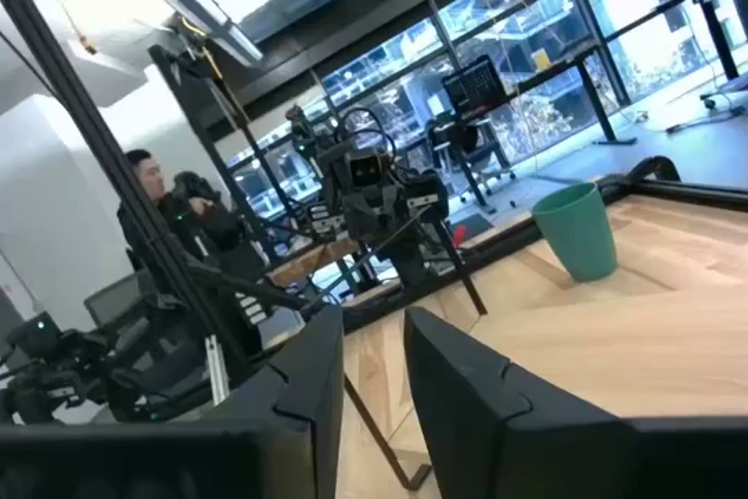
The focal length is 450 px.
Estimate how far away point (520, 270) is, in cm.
66.4
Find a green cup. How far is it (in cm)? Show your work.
Position in the image: (570, 215)
Edge pixels: (561, 191), (594, 279)
Size in pixels = √((594 - 561)² + (279 - 191)²) = 94 px
Actual size ≈ 11.5 cm
Depth = focal length × actual size / size in pixels = 450 × 11.5 / 94 = 55.1 cm
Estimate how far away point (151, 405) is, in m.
0.870
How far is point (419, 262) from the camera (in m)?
0.764
